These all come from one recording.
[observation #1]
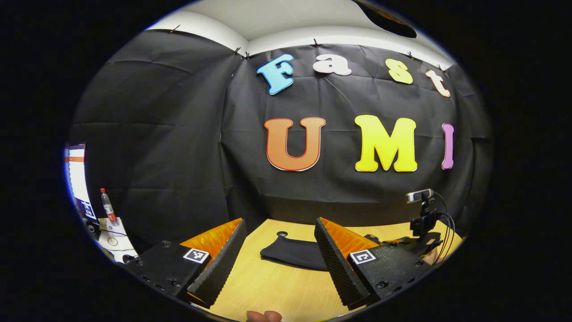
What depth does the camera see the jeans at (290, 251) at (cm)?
48.0
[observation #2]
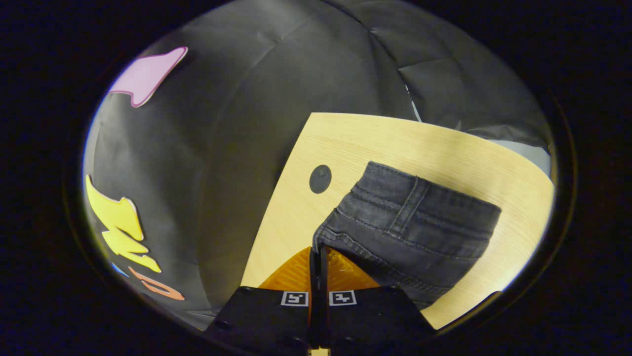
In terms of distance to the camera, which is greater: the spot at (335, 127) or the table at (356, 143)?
spot at (335, 127)
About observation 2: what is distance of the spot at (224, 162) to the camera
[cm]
28.4
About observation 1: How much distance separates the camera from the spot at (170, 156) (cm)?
51.6
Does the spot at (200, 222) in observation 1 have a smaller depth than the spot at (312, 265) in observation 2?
No.
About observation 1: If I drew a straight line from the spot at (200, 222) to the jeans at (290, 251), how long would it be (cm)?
51.9
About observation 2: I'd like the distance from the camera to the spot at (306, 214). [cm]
29.5
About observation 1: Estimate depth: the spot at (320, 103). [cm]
65.3
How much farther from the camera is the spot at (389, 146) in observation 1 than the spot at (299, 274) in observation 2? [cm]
45.6
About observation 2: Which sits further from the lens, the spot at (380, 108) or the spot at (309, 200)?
spot at (380, 108)
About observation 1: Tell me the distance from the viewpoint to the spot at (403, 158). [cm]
52.3
